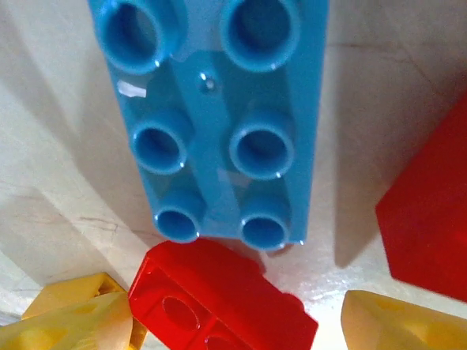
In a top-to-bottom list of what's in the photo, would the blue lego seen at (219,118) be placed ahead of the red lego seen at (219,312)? Yes
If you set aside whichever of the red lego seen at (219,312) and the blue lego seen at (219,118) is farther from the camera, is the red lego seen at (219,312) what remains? No
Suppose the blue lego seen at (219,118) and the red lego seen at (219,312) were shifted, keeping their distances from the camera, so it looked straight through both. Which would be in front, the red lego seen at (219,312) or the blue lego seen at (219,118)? The blue lego
